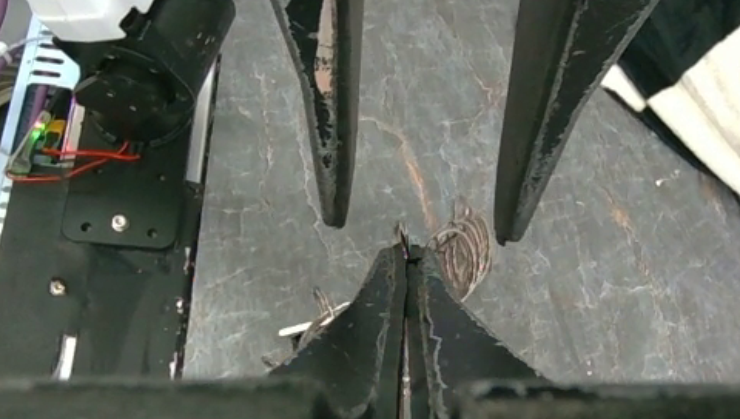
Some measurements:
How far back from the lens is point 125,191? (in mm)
447
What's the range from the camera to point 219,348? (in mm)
440
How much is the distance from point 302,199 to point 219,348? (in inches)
4.6
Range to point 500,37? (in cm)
57.4
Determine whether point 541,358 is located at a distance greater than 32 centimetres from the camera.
yep
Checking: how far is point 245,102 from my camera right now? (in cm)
49.9
